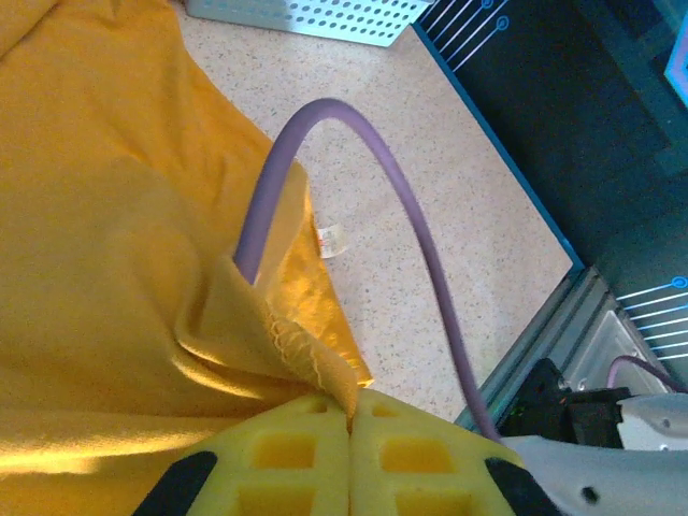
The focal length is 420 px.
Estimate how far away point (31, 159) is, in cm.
28.3
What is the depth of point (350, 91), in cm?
49.7
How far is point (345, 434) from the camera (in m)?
0.069
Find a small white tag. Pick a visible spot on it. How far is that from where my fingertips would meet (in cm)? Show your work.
Where the fingertips would meet: at (349, 411), depth ≈ 9.3 cm
Small white tag: at (333, 241), depth ≈ 40.9 cm
Forward = object depth - fingertip depth = 40.9 - 9.3 = 31.6 cm
Right of the fingertips ≈ -1.1 cm
Down from the fingertips ≈ -5.0 cm
Straight-line distance = √(forward² + right² + down²) = √(31.6² + (-1.1)² + (-5.0)²) = 32.0 cm
